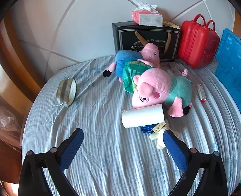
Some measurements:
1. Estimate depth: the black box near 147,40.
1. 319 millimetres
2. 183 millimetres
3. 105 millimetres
1
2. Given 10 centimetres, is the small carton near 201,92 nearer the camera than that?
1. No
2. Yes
1
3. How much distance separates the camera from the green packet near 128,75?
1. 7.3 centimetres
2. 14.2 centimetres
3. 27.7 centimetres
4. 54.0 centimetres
3
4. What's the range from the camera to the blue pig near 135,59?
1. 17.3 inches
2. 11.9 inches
2
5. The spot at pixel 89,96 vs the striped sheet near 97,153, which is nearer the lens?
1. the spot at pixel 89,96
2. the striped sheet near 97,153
2
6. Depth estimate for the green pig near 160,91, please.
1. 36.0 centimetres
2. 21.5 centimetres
2
